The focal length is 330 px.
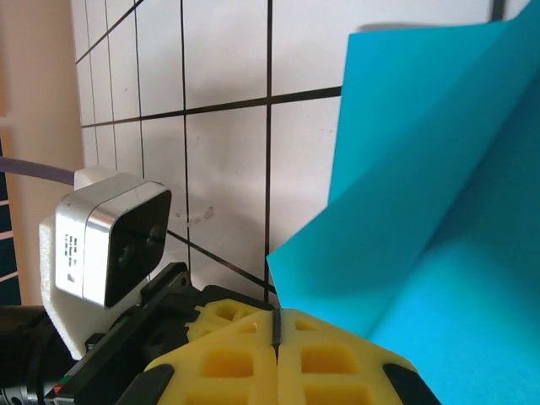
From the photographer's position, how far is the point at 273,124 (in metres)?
0.168

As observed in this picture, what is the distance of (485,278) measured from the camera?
0.098 meters

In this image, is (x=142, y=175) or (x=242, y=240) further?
(x=142, y=175)

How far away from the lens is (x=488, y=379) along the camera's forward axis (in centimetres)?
10.1

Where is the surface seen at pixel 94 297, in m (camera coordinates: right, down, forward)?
(-0.065, 0.034, 0.122)

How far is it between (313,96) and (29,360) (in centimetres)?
18.4

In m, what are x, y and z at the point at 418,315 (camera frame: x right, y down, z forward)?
(0.052, 0.038, 0.115)

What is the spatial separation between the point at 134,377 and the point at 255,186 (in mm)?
107

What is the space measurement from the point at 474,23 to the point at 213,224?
0.590 feet

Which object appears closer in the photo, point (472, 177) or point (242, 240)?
point (472, 177)

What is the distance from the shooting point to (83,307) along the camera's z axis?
142 millimetres

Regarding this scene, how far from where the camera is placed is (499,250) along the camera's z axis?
9.5 cm

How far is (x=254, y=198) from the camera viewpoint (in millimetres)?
189

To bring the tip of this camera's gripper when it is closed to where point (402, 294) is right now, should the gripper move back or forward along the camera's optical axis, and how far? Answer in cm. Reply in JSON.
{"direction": "forward", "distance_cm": 2.5}

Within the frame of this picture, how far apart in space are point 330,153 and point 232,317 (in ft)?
0.300

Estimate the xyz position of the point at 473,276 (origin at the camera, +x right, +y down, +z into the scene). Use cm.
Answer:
(6.2, 2.1, 10.0)

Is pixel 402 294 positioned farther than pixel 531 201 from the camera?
Yes

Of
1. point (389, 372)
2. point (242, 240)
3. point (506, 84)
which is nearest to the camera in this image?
point (389, 372)

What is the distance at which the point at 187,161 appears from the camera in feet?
0.825

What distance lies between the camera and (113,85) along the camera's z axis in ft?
1.260

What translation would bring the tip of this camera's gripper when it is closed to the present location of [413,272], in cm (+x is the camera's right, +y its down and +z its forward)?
(4.7, -1.2, 2.0)

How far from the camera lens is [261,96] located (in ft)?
0.570

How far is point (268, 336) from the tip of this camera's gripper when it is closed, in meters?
0.020

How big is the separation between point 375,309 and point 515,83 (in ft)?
0.270

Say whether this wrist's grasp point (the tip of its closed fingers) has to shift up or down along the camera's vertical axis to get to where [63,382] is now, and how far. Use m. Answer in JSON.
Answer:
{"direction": "down", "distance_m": 0.030}

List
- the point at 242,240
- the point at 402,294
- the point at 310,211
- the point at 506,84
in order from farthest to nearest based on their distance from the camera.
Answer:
the point at 242,240 > the point at 310,211 > the point at 402,294 > the point at 506,84
